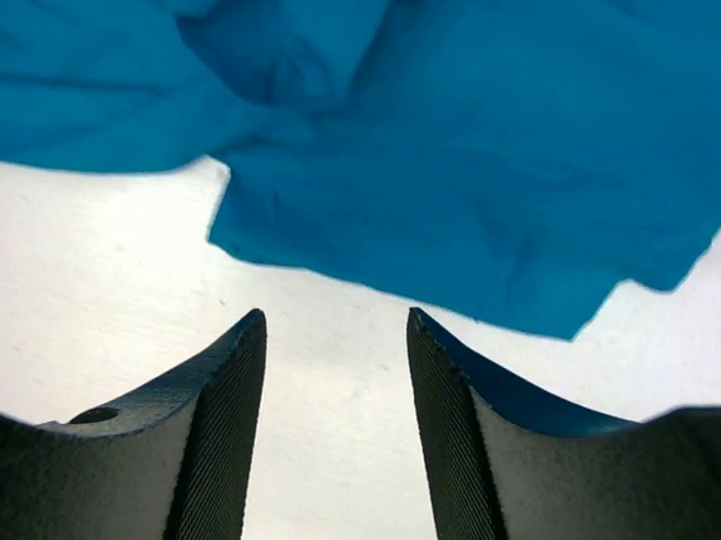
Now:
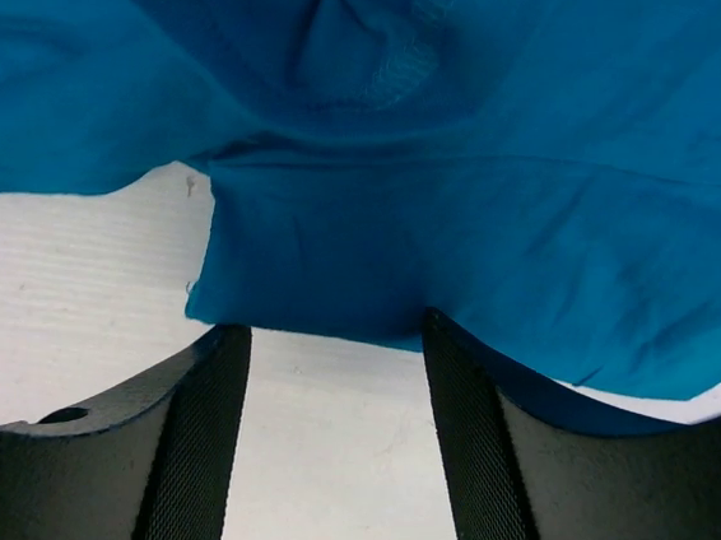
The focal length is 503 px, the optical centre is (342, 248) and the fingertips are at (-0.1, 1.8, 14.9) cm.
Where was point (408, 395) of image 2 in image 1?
[365, 339]
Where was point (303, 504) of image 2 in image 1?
[294, 455]
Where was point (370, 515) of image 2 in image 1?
[348, 470]
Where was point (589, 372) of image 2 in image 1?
[479, 306]
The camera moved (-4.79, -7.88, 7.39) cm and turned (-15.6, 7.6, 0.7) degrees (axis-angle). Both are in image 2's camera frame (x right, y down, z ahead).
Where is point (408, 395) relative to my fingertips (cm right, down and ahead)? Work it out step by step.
Match in image 1: (365, 339)
Lens distortion: small
Without the rotation = (365, 339) rotated by (15.6, -7.6, -0.7) degrees = (298, 201)
Shift in y = 201 - 395 = -194 px
Pixels from centre = 201 - 248 = -47 px
Depth = (focal length * move down - pixels from centre * move ahead) / shift = (503 * (-7.88) - (-47) * 7.39) / (-194) = (-3963.64 - (-347.33)) / (-194) = -3616.31 / (-194) = 18.6 cm
Right of the camera = (x - centre x) * depth / focal length = (408 - 342) * 18.6 / 503 = 2.4 cm
Down from the camera = (y - centre y) * depth / focal length = (395 - 248) * 18.6 / 503 = 5.4 cm
From the fingertips = (right, down, depth) - fingertips = (2.4, 5.4, 18.6) - (-0.1, 1.8, 14.9) = (2.5, 3.6, 3.7) cm
If I closed now, would that point be between the fingertips? no
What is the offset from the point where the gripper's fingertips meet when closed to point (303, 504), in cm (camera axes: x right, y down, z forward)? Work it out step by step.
Match in image 1: (294, 455)
Lens distortion: small
Without the rotation = (294, 455) rotated by (15.6, -7.6, -0.7) degrees = (232, 311)
Shift in y = 311 - 504 = -193 px
Pixels from centre = 311 - 248 = 63 px
Depth = (focal length * move down - pixels from centre * move ahead) / shift = (503 * (-7.88) - 63 * 7.39) / (-193) = (-3963.64 - 465.57) / (-193) = -4429.21 / (-193) = 22.9 cm
Right of the camera = (x - centre x) * depth / focal length = (303 - 342) * 22.9 / 503 = -1.8 cm
Down from the camera = (y - centre y) * depth / focal length = (504 - 248) * 22.9 / 503 = 11.7 cm
From the fingertips = (right, down, depth) - fingertips = (-1.8, 11.7, 22.9) - (-0.1, 1.8, 14.9) = (-1.7, 9.9, 8.0) cm
If I closed now, would that point be between the fingertips? no
